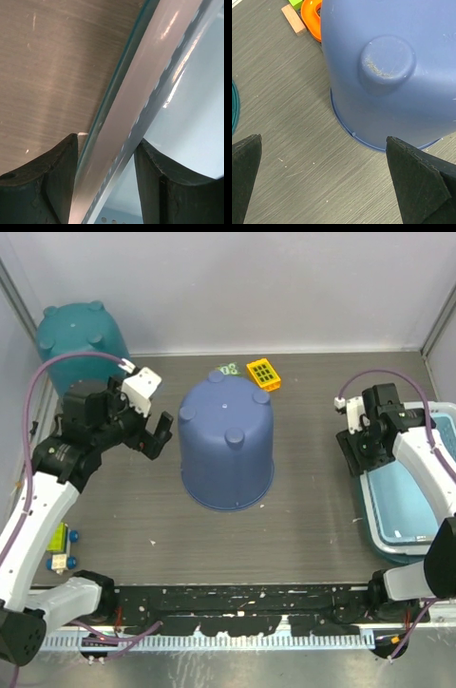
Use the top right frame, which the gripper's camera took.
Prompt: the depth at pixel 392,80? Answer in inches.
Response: Close to 5.7 in.

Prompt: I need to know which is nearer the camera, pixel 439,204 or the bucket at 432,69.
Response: Pixel 439,204 is the nearer one.

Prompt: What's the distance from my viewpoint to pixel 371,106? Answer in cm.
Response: Looks like 18.3 cm.

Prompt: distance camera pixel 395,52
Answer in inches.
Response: It's 5.7 in away.

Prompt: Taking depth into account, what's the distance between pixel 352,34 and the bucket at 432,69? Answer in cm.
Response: 6.2 cm

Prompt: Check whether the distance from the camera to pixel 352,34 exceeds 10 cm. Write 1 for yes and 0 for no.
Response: 1

